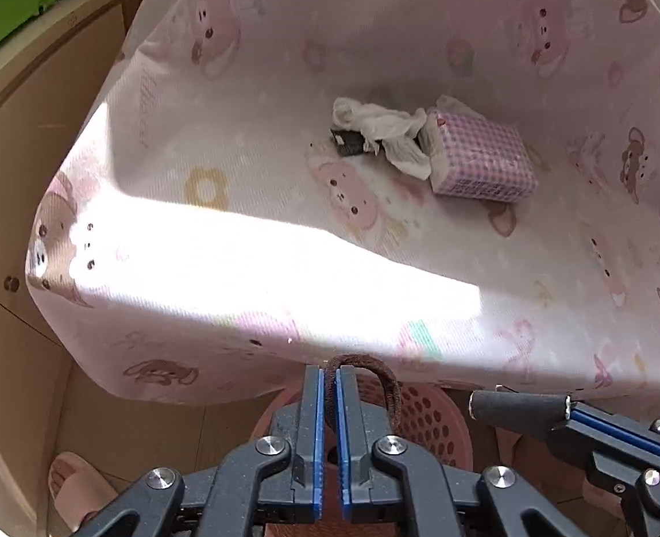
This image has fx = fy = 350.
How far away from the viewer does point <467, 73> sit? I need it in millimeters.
237 mm
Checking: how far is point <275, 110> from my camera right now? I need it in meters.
0.212 m
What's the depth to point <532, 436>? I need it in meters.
0.116 m
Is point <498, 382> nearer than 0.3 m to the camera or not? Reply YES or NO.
YES
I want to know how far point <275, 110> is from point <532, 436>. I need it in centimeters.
22.9 cm
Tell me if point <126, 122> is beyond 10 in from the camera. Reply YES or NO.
NO
